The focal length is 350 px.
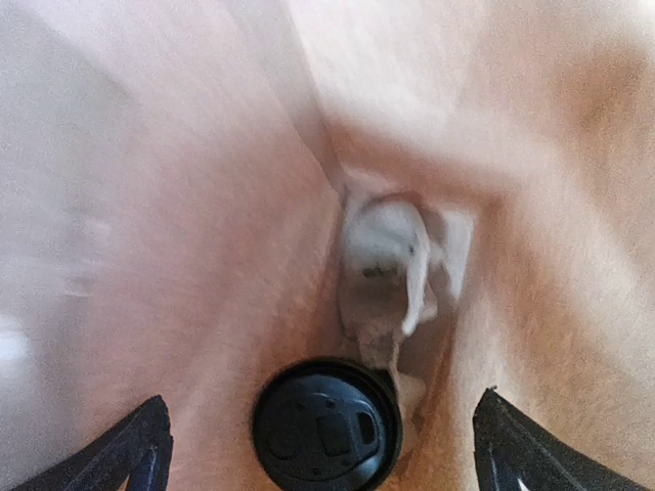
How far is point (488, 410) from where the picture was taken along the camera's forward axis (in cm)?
8.6

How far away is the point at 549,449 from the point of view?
0.191 ft

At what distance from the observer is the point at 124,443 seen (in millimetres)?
67

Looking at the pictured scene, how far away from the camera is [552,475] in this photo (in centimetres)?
5.3

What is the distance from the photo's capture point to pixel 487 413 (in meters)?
0.086

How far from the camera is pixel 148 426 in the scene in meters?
0.080

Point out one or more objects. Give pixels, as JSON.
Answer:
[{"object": "takeout coffee", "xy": [325, 428]}]

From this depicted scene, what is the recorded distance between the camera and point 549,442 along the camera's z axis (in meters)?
0.061
